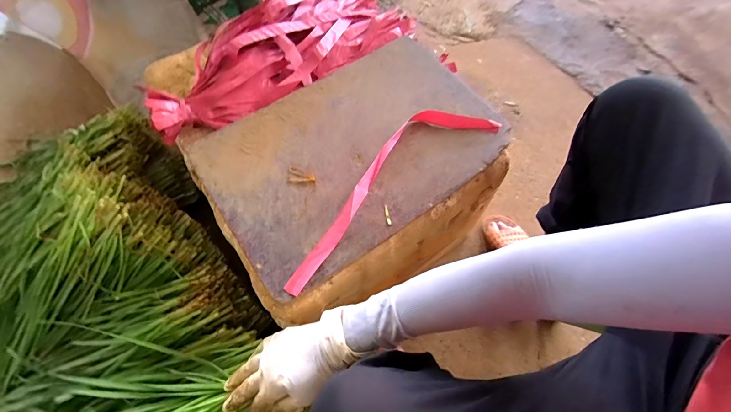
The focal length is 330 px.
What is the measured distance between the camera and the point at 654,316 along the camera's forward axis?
223 mm

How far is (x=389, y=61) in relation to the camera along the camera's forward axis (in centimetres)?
56.4

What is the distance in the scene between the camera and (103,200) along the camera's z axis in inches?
17.49

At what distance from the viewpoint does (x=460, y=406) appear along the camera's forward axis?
25.9 cm

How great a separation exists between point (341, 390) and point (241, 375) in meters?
0.20

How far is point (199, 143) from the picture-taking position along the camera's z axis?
1.591 feet

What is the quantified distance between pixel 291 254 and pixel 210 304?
15.5 cm

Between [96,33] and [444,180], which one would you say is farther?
[96,33]

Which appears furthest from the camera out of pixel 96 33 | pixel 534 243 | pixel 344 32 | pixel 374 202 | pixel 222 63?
pixel 96 33

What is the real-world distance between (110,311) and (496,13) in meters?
1.26

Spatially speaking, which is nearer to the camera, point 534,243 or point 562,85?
point 534,243

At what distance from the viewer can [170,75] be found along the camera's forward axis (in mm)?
617

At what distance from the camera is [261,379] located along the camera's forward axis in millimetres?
371

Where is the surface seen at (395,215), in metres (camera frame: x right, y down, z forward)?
(0.040, 0.013, 0.443)

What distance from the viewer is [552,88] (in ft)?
3.09

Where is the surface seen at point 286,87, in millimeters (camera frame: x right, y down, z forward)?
(-130, -197, 544)

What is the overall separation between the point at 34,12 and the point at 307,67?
1.895 feet

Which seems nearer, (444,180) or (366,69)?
(444,180)

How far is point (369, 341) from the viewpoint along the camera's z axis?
0.34 meters

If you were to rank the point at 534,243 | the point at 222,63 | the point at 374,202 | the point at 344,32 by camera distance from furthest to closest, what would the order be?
the point at 344,32 → the point at 222,63 → the point at 374,202 → the point at 534,243

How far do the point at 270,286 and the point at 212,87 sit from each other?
33.5 centimetres

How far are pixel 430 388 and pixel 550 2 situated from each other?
1.25m

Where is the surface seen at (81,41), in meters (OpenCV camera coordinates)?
(-0.620, -0.358, 0.718)
